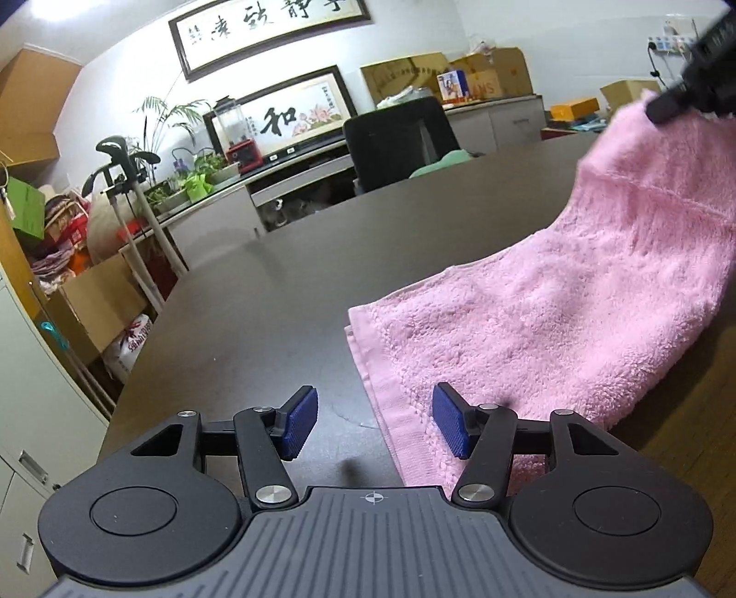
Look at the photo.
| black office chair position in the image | (396,138) |
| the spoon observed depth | No spoon in view. |
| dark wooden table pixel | (258,313) |
